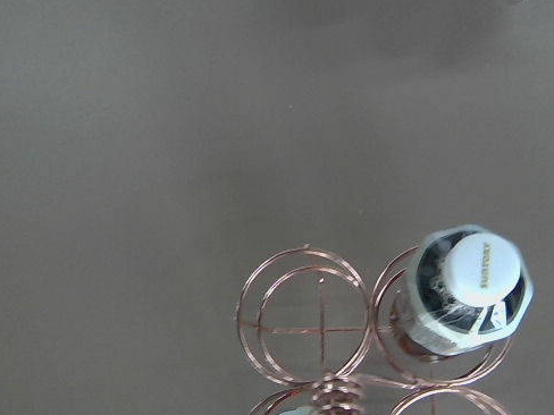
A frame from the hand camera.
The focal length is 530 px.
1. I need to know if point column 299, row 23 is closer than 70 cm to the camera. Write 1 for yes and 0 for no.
1
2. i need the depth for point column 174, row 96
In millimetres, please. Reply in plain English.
Looking through the camera, point column 174, row 96 is about 570 mm away.
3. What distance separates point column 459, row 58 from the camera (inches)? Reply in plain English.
The camera is separated from point column 459, row 58 by 20.4 in.
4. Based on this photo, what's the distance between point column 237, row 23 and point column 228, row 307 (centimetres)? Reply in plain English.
Measured in 3D, the distance from point column 237, row 23 to point column 228, row 307 is 30.4 cm.
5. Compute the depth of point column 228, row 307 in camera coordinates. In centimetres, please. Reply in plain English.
From the viewpoint of this photo, point column 228, row 307 is 50.8 cm away.
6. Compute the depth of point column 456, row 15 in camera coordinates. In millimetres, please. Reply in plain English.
Measured from the camera, point column 456, row 15 is 530 mm away.
